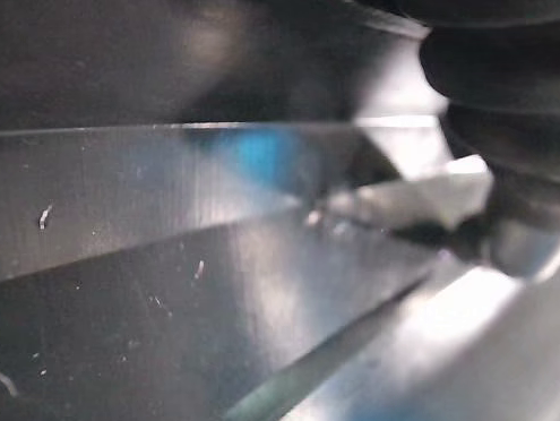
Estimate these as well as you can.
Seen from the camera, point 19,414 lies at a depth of 77 mm.
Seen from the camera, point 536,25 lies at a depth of 52 mm.
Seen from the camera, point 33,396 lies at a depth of 78 mm.
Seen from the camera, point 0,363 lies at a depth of 78 mm.
